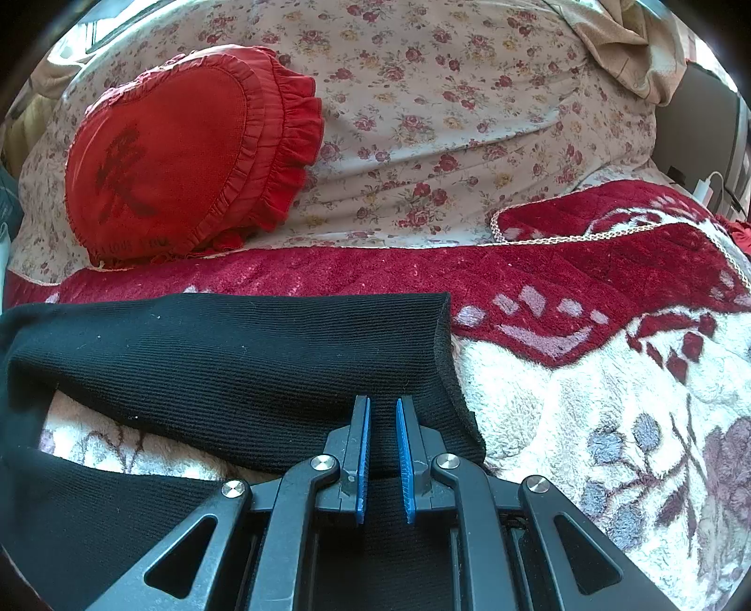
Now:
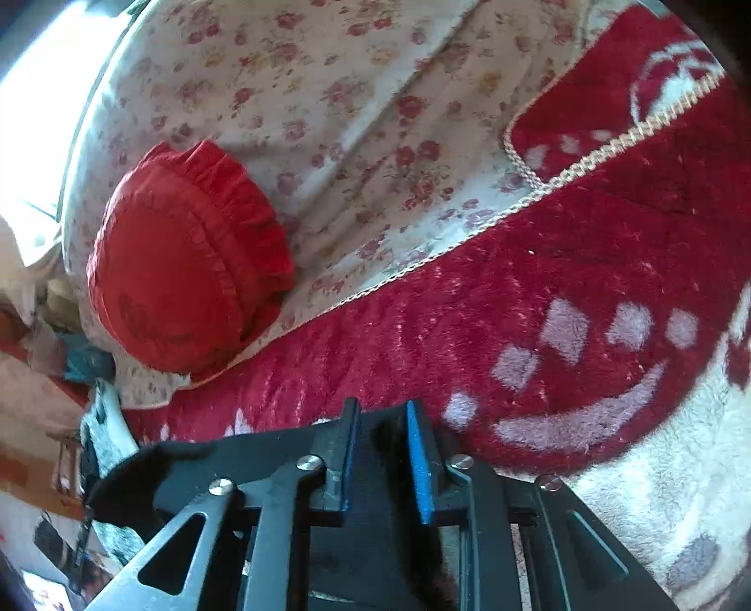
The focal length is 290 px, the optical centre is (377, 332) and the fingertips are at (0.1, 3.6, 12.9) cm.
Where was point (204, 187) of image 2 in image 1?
[285, 103]
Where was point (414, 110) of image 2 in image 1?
[448, 167]
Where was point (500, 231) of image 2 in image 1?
[491, 248]
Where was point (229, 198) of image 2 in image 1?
[299, 125]
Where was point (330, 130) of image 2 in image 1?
[388, 141]
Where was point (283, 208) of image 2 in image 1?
[313, 167]
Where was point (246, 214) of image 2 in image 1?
[297, 146]
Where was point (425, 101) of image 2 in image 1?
[458, 165]
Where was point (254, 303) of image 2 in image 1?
[233, 221]
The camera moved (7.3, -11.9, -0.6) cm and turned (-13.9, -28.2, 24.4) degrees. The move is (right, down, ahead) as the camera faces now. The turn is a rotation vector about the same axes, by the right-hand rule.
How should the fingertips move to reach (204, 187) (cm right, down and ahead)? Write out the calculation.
Match in image 1: (285, 103)
Lens distortion: too large to triangulate
Depth ≈ 22.4 cm
Right of the camera ≈ -17.3 cm
Down from the camera ≈ -14.5 cm
From the fingertips = (right, down, depth) - fingertips = (-17.3, -14.5, 22.4) - (0.1, 3.6, 12.9) = (-17.4, -18.1, 9.5) cm
Would the fingertips close on that exact spot? no
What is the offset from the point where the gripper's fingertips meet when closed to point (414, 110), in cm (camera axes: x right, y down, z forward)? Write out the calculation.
Match in image 1: (448, 167)
Lens distortion: large, but it mostly cancels out here
Corrected for the turn = (448, 167) rotated by (13.9, 28.2, -24.4) degrees = (527, -66)
Shift in y = -66 - 110 = -176 px
Pixels from centre = -66 - 332 = -398 px
Depth = (focal length * move down - pixels from centre * move ahead) / shift = (290 * (-11.9) - (-398) * (-0.6)) / (-176) = (-3451 - 238.8) / (-176) = -3689.8 / (-176) = 21.0 cm
Right of the camera ≈ 3.5 cm
Down from the camera ≈ -20.7 cm
From the fingertips = (right, down, depth) - fingertips = (3.5, -20.7, 21.0) - (0.1, 3.6, 12.9) = (3.4, -24.3, 8.1) cm
Would the fingertips close on that exact spot? no
